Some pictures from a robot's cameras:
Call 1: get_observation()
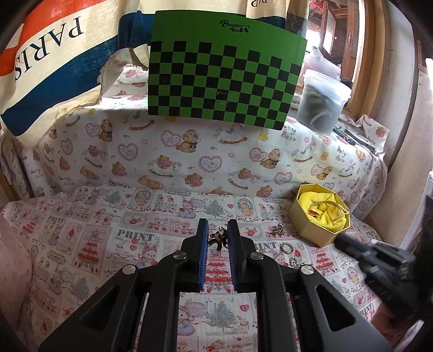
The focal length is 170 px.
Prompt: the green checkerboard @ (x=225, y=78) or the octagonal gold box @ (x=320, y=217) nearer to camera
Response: The green checkerboard is the nearer one.

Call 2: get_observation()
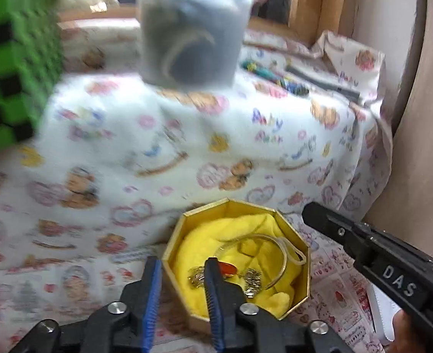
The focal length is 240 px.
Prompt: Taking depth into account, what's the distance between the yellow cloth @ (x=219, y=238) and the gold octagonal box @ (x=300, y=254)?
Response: ~7.4cm

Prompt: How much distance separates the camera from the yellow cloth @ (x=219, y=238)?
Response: 20.9cm, roughly.

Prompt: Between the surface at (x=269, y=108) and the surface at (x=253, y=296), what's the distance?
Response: 14.8cm

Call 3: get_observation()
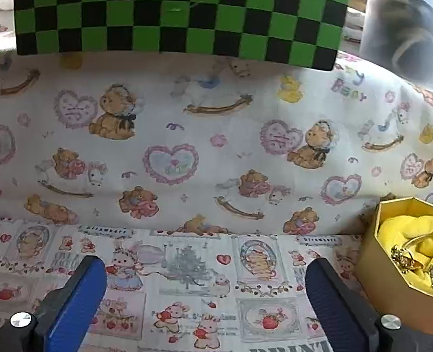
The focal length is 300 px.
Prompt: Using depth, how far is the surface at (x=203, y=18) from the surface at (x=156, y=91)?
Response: Around 5.5cm, point to point.

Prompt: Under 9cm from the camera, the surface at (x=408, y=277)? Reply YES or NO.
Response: NO

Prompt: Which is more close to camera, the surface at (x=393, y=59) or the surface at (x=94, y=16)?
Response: The surface at (x=94, y=16) is closer to the camera.

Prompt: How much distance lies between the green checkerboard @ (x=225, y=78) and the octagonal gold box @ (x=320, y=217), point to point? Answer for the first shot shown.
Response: Estimated: 27.9cm.

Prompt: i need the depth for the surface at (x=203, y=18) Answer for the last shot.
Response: It's roughly 12.4cm from the lens.

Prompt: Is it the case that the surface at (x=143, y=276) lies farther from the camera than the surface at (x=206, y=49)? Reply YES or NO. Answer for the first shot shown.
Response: NO

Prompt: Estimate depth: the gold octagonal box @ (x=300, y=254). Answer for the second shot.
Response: The camera is 18.4cm from the gold octagonal box @ (x=300, y=254).

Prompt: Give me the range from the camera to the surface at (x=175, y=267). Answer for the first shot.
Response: I'd estimate 6.8cm.

